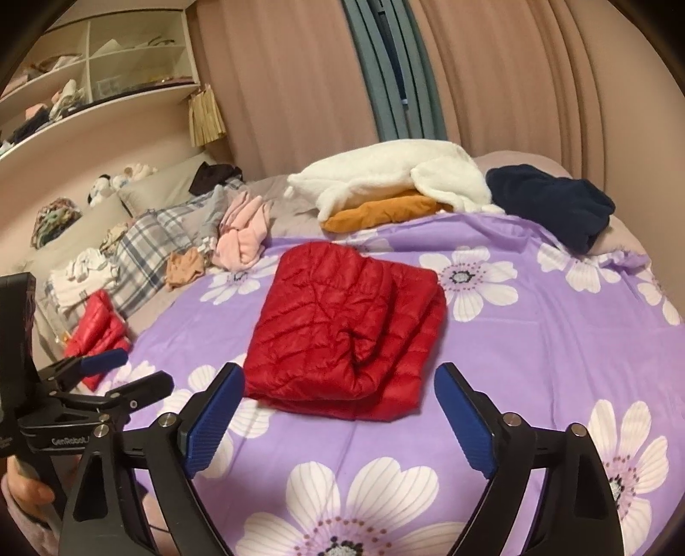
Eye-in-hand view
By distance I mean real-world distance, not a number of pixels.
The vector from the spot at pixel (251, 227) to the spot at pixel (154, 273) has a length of 44.5 cm.
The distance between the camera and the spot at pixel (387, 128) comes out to 109.9 cm.
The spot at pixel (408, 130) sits 107.8 cm from the camera.
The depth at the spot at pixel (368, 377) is 26.5 cm.
